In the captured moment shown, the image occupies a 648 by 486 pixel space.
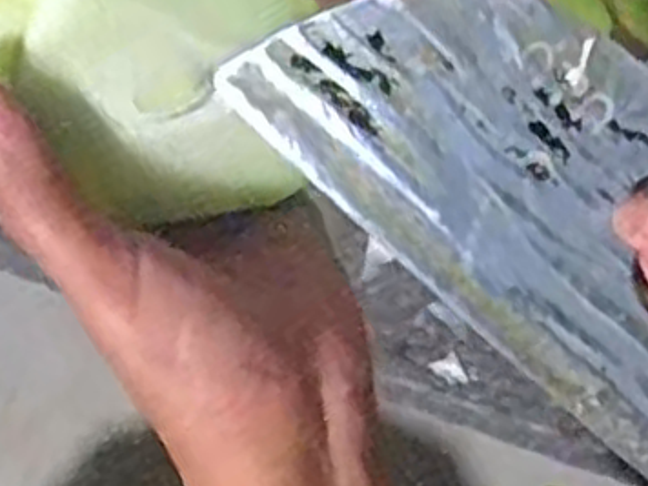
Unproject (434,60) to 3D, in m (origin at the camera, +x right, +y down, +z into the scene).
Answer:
(0.029, -0.048, 0.308)

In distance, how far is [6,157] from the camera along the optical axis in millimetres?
277

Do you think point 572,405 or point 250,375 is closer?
point 250,375

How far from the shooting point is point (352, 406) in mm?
304

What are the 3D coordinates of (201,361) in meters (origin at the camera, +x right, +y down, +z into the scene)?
(-0.030, 0.029, 0.283)

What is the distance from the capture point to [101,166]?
0.30 metres

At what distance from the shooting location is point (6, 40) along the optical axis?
0.29m

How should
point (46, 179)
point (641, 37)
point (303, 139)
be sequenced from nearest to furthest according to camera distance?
point (46, 179) < point (303, 139) < point (641, 37)

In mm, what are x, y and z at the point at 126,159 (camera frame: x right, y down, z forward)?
(-50, -21, 303)

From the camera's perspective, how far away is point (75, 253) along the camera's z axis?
11.15 inches

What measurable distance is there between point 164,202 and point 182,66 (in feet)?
0.12

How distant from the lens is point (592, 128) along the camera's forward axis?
309mm

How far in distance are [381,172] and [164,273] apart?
0.217 ft

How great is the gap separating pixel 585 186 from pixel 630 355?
0.165 ft

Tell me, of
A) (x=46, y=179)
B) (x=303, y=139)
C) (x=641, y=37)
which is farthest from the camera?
(x=641, y=37)

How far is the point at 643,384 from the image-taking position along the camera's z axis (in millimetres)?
320

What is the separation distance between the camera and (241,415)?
0.943 feet

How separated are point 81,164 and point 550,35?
0.415 feet

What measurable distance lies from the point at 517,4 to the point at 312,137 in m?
0.07

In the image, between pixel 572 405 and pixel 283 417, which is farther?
pixel 572 405

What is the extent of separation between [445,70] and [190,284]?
0.289ft

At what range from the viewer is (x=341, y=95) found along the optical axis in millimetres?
311
